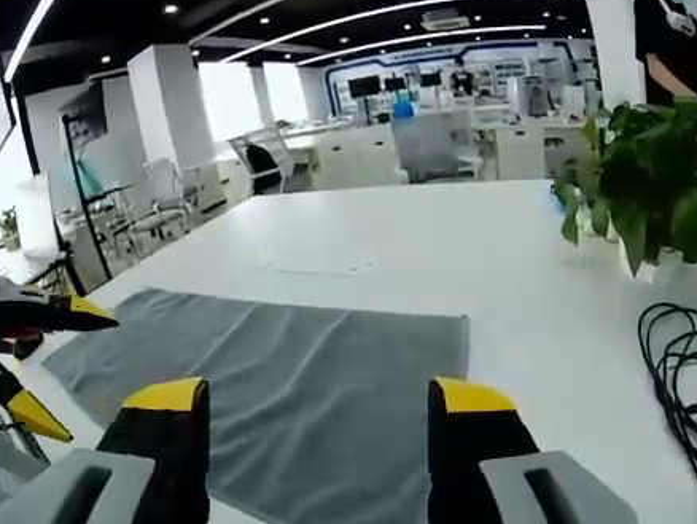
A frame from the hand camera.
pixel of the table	(420, 236)
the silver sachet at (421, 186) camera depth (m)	Not in this picture.
